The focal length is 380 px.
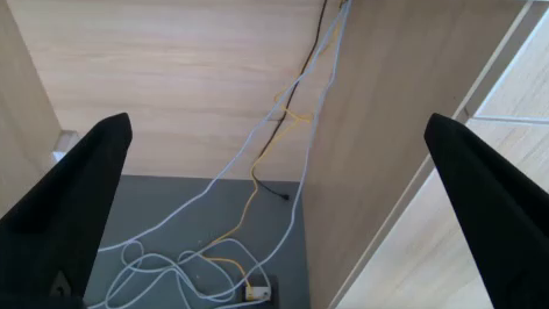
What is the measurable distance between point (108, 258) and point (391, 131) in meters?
0.893

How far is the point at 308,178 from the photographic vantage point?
3.929 feet

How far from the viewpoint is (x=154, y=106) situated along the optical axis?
1.065m

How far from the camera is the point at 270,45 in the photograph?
92.5 centimetres

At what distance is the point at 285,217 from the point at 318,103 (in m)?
0.393

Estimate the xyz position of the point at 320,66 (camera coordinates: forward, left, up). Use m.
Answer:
(0.959, -0.112, 0.214)

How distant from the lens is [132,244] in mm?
1148

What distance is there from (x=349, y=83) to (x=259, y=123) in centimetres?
34.9

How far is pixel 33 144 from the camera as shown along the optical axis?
96.5 centimetres

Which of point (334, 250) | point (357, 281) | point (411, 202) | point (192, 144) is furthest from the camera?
point (192, 144)

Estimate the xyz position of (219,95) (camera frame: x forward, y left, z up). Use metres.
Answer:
(1.040, 0.147, 0.156)

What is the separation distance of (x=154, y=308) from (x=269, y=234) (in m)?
0.383

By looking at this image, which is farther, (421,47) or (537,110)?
(421,47)

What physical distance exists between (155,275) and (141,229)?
0.498ft

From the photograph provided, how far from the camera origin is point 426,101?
1.683ft

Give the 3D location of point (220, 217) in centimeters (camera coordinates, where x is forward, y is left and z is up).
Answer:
(122.3, 16.7, -19.7)

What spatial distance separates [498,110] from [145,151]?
102.8cm

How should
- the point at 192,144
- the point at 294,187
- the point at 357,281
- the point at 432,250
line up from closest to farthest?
the point at 432,250 → the point at 357,281 → the point at 192,144 → the point at 294,187

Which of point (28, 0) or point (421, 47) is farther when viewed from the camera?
point (28, 0)

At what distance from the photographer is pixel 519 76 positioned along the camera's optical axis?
35.0 cm

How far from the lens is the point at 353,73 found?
0.810 metres

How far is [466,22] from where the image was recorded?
436 mm
